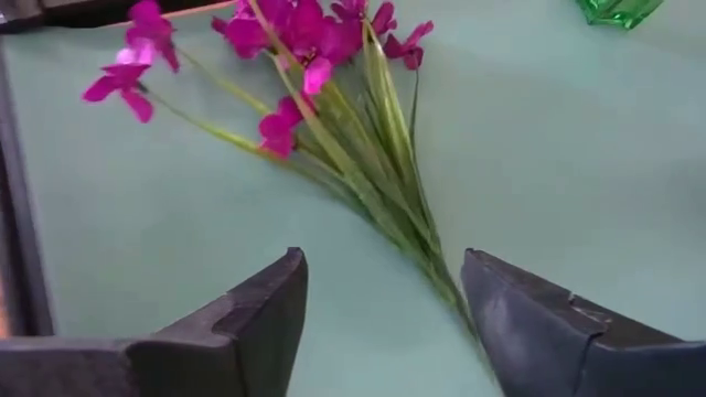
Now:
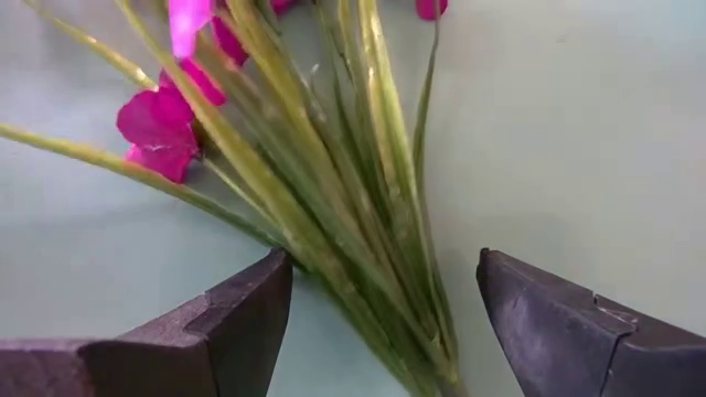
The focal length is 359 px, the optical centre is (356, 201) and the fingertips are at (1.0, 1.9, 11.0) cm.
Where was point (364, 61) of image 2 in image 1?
[382, 93]
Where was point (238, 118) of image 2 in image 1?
[325, 122]
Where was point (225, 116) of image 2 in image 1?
[320, 121]
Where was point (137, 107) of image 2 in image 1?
[267, 120]
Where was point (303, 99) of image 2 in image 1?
[356, 113]
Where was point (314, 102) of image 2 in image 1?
[360, 114]
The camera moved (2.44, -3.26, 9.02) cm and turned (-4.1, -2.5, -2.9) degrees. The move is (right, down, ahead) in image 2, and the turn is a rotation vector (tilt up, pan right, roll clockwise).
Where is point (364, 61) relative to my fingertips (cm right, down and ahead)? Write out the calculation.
In image 1: (382, 93)
Lens distortion: small
Corrected for the turn = (382, 93) rotated by (4.1, 2.5, 2.9) degrees = (405, 66)
Disparity in x = 405 − 364 = 41 px
Pixels from centre = 405 − 356 = 49 px
Depth = (focal length × move right − pixels from centre × move ahead) / disparity = (359 × 2.44 − 49 × 9.02) / 41 = (875.96 − 441.98) / 41 = 433.98 / 41 = 10.6 cm
Right of the camera = (x − centre x) × depth / focal length = (364 − 356) × 10.6 / 359 = 0.2 cm
Down from the camera = (y − centre y) × depth / focal length = (61 − 201) × 10.6 / 359 = -4.1 cm
Offset = (right, down, depth) − fingertips = (0.2, -4.1, 10.6) − (1.0, 1.9, 11.0) = (-0.8, -6.0, -0.4) cm
If I closed now, would that point be between the fingertips? no
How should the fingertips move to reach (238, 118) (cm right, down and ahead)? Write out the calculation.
In image 1: (325, 122)
Lens distortion: small
Corrected for the turn = (325, 122) rotated by (4.1, 2.5, 2.9) degrees = (345, 94)
Disparity in x = 345 − 238 = 107 px
Pixels from centre = 345 − 356 = -11 px
Depth = (focal length × move right − pixels from centre × move ahead) / disparity = (359 × 2.44 − (-11) × 9.02) / 107 = (875.96 − (-99.22)) / 107 = 975.18 / 107 = 9.1 cm
Right of the camera = (x − centre x) × depth / focal length = (238 − 356) × 9.1 / 359 = -3.0 cm
Down from the camera = (y − centre y) × depth / focal length = (118 − 201) × 9.1 / 359 = -2.1 cm
Offset = (right, down, depth) − fingertips = (-3.0, -2.1, 9.1) − (1.0, 1.9, 11.0) = (-4.0, -4.0, -1.9) cm
If I closed now, would that point be between the fingertips? no
